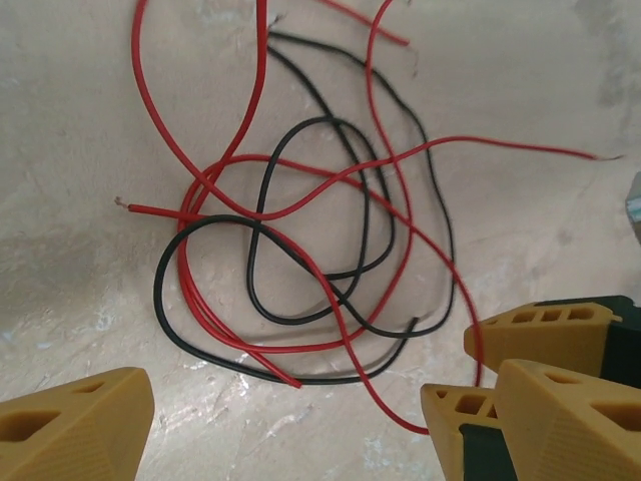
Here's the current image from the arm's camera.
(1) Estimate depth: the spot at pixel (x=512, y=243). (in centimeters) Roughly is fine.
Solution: 30 centimeters
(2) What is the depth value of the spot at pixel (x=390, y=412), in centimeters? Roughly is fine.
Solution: 21 centimeters
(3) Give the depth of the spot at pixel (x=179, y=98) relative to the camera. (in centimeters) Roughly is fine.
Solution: 17 centimeters
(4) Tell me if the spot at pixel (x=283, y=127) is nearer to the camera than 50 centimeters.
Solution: yes
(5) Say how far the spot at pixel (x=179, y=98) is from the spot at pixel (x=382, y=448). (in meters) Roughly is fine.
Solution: 0.22 meters
